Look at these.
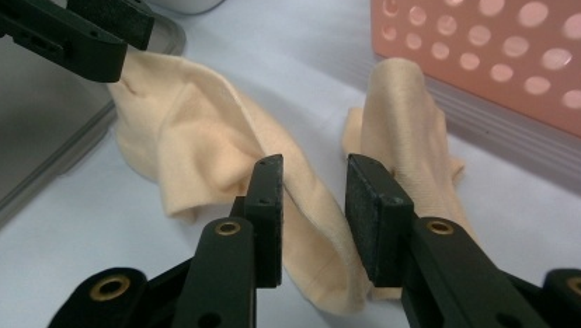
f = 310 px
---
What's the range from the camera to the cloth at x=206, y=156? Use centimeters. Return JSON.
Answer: {"result_cm": 14.5}
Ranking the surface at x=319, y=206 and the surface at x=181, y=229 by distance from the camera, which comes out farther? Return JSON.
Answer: {"result": "surface at x=181, y=229"}
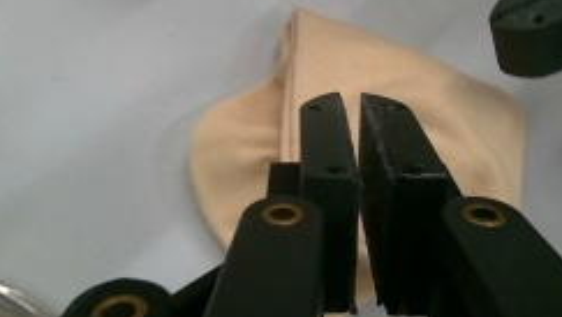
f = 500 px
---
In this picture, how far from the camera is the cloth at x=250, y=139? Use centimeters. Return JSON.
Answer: {"result_cm": 16.0}
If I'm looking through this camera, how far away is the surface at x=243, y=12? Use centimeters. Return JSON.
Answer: {"result_cm": 18.2}
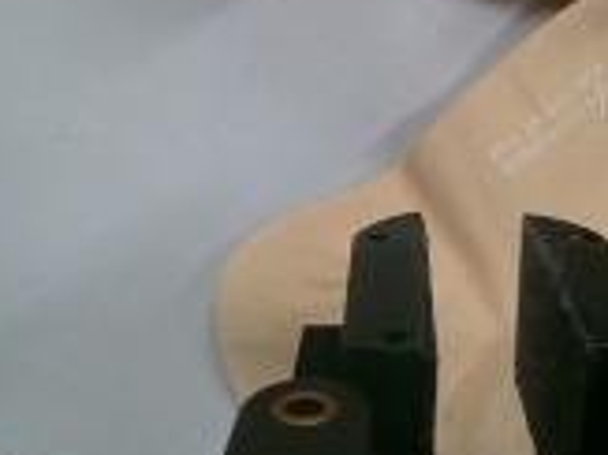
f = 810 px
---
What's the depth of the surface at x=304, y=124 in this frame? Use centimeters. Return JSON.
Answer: {"result_cm": 16.9}
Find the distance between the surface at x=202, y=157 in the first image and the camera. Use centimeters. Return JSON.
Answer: {"result_cm": 14.2}
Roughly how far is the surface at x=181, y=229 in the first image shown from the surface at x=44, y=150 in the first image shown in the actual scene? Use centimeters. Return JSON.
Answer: {"result_cm": 12.9}
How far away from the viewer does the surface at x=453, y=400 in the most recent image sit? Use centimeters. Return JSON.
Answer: {"result_cm": 14.5}
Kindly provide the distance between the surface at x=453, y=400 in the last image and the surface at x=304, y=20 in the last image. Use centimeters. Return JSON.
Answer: {"result_cm": 8.9}
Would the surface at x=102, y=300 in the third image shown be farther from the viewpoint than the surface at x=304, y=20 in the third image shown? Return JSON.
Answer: {"result": false}
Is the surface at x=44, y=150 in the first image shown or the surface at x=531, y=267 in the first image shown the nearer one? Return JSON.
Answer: {"result": "surface at x=531, y=267 in the first image shown"}
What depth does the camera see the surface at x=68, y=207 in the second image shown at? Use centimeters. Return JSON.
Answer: {"result_cm": 14.2}
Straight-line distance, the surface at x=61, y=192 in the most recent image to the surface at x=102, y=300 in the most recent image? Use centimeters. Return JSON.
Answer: {"result_cm": 2.2}
